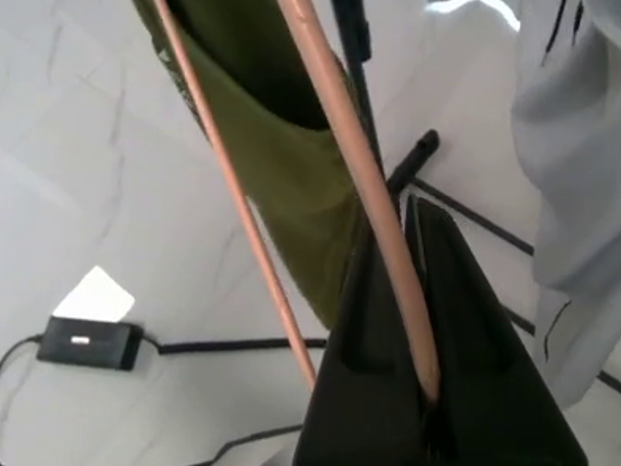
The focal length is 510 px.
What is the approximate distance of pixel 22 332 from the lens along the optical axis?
122.1 cm

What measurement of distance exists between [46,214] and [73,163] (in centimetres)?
15.2

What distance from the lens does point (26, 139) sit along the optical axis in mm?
1465

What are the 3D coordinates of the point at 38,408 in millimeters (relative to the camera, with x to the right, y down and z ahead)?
(-573, 372, 1140)

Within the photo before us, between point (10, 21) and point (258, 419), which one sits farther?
point (10, 21)

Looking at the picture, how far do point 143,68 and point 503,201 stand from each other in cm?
107.5

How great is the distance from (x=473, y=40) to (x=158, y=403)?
3.789ft

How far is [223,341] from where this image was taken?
112.3 centimetres

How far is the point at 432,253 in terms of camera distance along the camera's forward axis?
0.105 meters

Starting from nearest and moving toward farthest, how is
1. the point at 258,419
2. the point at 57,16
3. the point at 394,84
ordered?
the point at 258,419
the point at 394,84
the point at 57,16

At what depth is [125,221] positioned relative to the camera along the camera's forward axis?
4.268ft

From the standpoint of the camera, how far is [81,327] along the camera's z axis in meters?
1.160

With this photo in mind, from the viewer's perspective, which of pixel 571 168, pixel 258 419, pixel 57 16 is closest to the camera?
pixel 571 168

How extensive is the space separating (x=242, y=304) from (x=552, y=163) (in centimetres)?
81.7

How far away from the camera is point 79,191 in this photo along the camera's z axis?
1.364 meters

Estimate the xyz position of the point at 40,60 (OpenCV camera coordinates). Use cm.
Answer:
(-80.0, -51.5, 159.1)

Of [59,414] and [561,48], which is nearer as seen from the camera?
[561,48]

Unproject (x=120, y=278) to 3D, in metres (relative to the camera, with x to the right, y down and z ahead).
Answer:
(-0.437, 0.106, 1.235)

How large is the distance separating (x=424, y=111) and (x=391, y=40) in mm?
254

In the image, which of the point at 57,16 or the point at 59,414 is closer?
the point at 59,414

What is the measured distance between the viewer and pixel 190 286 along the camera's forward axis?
47.06 inches

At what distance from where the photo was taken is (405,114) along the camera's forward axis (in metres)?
1.259

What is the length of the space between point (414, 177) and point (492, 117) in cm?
24.9
